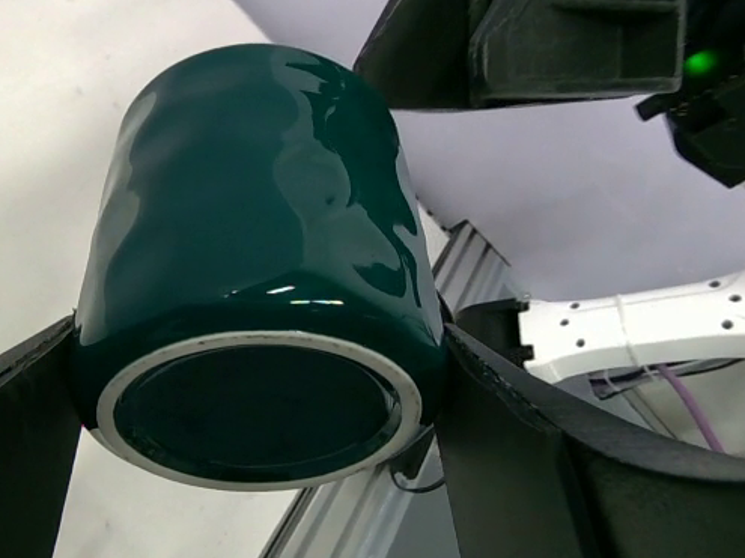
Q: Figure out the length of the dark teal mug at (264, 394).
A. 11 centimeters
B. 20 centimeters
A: A
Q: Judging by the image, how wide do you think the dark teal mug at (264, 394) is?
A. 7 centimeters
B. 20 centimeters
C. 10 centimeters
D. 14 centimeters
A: A
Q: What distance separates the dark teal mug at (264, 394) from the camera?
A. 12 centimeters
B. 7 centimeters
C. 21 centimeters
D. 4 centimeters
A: A
